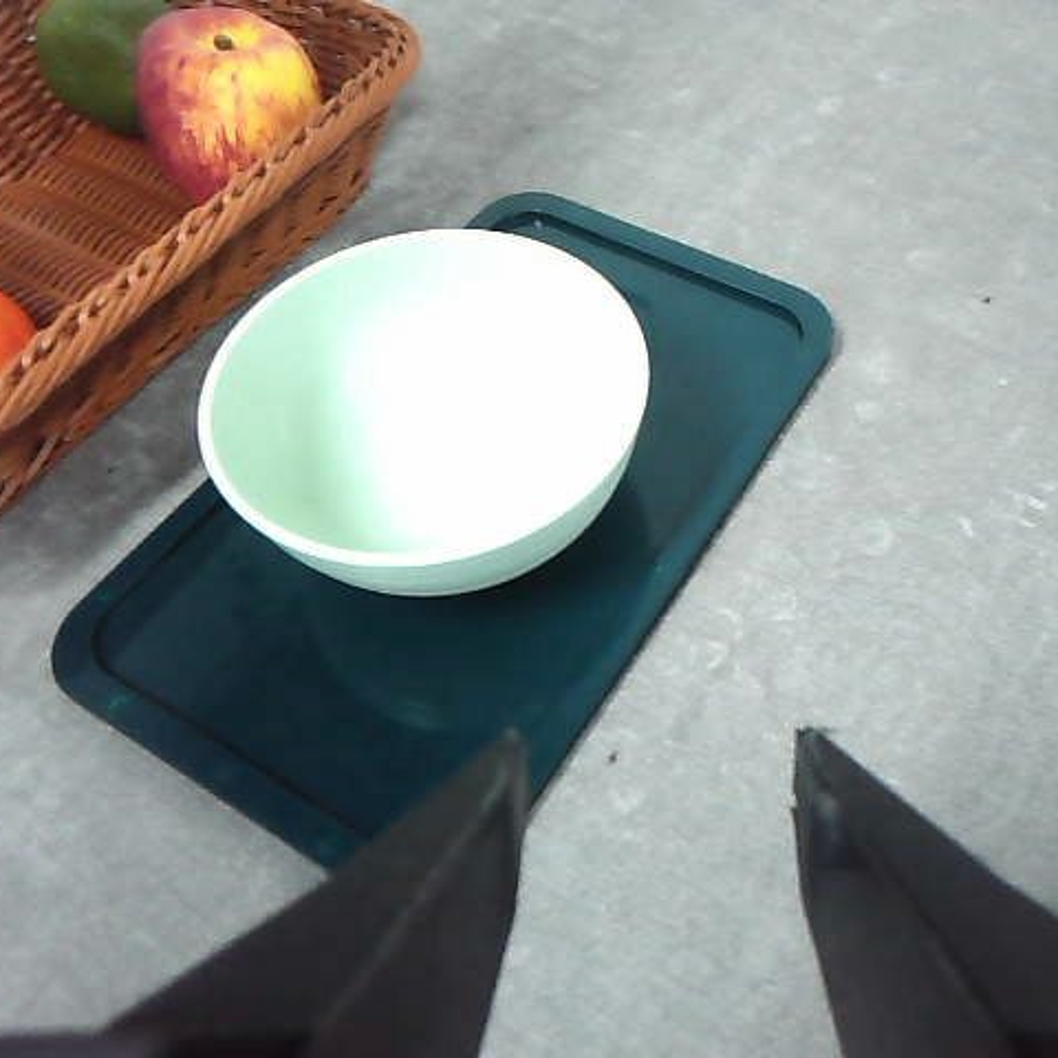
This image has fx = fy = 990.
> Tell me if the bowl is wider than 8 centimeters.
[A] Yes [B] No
[A]
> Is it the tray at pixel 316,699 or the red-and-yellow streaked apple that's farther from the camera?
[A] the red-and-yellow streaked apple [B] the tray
[A]
